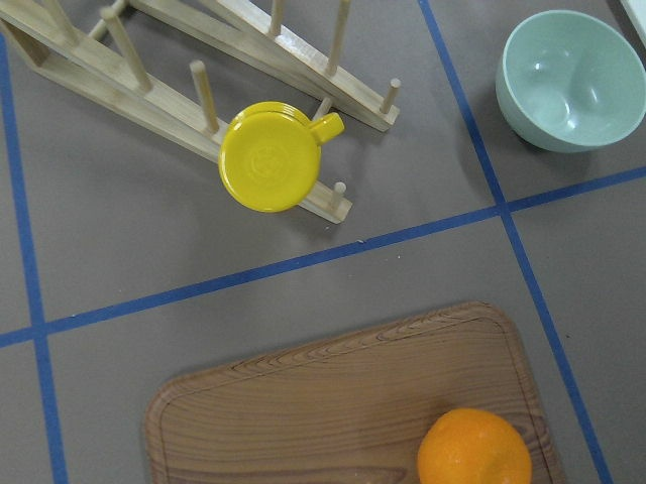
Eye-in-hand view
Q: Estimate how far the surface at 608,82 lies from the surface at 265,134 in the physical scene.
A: 34cm
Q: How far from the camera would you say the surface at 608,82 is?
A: 44cm
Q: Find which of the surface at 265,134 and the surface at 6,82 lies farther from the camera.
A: The surface at 6,82
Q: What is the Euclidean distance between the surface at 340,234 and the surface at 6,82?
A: 32cm
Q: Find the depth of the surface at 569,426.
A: 39cm
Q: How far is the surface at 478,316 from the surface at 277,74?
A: 28cm
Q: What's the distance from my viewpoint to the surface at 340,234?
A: 41cm
